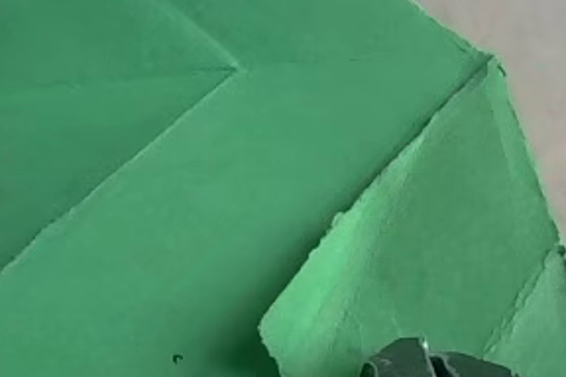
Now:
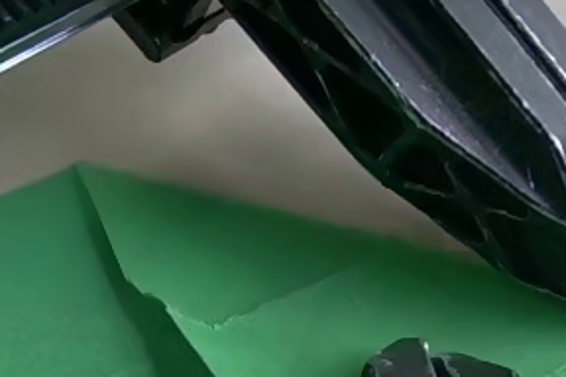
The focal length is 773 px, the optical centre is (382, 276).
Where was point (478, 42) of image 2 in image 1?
moved
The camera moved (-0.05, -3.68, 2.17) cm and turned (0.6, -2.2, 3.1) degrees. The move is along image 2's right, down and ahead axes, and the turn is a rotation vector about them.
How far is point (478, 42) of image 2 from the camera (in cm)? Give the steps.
In image 1: it moved, so can't triangulate
Depth by eye ≈ 9.4 cm
